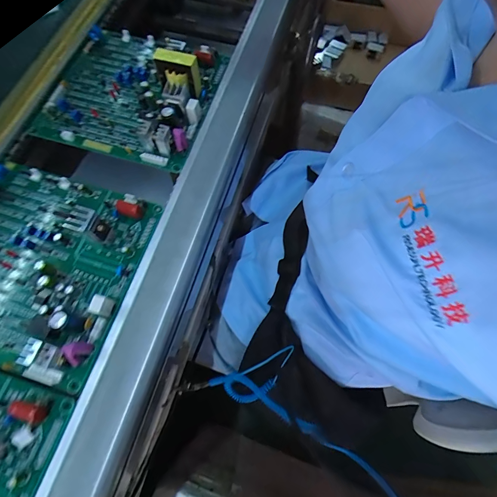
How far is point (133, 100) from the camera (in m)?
0.306
